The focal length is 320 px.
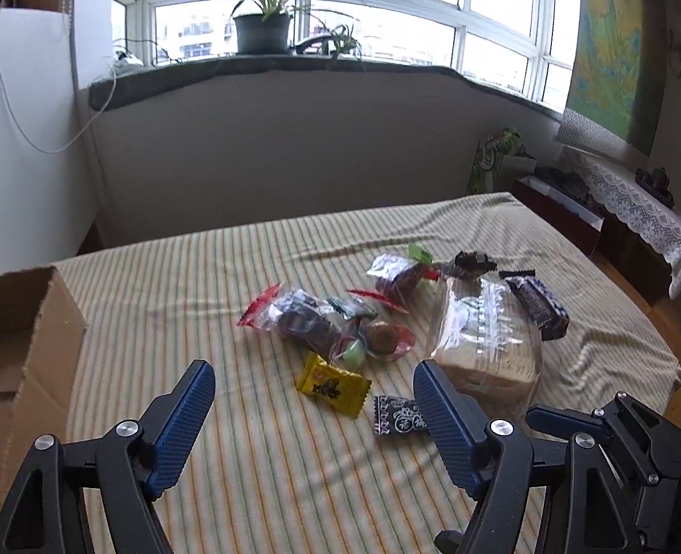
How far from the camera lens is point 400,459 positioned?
16.8 centimetres

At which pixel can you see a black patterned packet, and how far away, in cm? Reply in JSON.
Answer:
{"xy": [398, 415], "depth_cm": 18.4}

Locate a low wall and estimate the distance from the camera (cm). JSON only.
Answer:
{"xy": [295, 154], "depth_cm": 71.5}

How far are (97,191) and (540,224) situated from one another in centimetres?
93.3

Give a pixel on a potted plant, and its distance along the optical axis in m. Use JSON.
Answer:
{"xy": [264, 15], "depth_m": 0.534}

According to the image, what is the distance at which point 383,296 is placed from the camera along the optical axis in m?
0.247

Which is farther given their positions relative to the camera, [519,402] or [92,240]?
[92,240]

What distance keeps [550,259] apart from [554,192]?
2.156 feet

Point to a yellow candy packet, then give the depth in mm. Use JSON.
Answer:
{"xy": [332, 385], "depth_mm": 195}

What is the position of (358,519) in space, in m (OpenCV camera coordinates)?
(0.013, 0.133, 0.137)

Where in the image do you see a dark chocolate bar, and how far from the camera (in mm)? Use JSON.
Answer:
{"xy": [539, 306], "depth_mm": 209}

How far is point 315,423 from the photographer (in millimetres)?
184

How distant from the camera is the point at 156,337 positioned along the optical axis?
8.58 inches

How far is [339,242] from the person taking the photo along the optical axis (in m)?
0.342

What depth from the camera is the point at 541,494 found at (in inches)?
5.64

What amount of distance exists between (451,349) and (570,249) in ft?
1.133

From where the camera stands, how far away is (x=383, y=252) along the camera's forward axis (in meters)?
0.336

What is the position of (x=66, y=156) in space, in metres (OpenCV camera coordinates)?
(-0.550, -0.251, 0.426)

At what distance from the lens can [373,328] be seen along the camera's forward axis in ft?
0.756

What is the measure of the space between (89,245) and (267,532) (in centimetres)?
78.5

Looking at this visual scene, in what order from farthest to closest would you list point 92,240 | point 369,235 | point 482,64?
1. point 482,64
2. point 92,240
3. point 369,235

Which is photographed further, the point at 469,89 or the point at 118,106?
the point at 469,89
